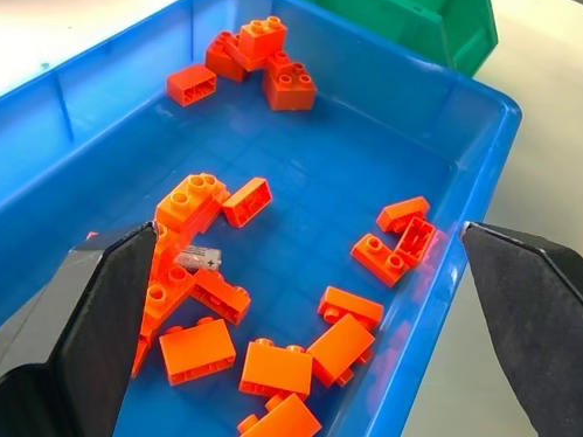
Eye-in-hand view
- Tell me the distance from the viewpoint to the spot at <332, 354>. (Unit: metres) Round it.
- 0.20 metres
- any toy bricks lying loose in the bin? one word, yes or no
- Yes
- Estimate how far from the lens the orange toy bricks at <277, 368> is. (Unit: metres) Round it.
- 0.19 metres
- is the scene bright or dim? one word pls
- Bright
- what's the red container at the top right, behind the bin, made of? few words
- it's green, looks like plastic
